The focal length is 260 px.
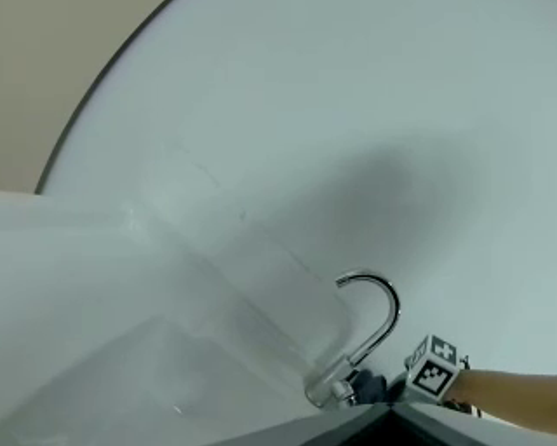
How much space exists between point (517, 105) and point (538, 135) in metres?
0.10

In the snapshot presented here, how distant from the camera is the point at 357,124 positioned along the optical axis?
0.51m

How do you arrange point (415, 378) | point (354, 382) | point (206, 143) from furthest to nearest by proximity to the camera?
point (206, 143), point (354, 382), point (415, 378)

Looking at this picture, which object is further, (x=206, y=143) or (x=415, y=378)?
(x=206, y=143)

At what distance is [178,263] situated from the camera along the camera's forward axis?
517mm

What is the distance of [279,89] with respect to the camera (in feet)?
1.75

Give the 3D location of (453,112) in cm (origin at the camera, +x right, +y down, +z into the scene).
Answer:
(35.6, -26.6, 48.6)

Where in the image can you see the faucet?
(394, 309)

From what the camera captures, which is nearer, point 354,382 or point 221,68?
point 354,382

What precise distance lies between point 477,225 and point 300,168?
399 millimetres

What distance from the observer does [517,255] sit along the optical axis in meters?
0.44

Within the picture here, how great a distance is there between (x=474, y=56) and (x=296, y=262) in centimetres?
64.2

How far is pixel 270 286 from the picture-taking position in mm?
517

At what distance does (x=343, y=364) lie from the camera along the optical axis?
43.3 centimetres

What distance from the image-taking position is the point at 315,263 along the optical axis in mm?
508

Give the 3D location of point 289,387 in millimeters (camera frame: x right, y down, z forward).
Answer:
(2, 290, 428)

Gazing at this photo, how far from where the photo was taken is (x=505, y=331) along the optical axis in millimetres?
431

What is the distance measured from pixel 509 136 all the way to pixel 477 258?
319 mm
